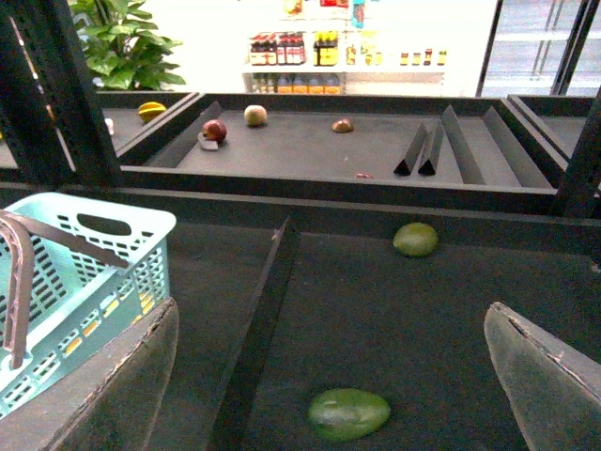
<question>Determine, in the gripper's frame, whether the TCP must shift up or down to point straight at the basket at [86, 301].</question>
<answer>down</answer>
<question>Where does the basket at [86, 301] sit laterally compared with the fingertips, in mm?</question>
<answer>left: 244 millimeters</answer>
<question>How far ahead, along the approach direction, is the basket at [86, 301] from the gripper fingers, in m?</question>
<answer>0.238 meters</answer>
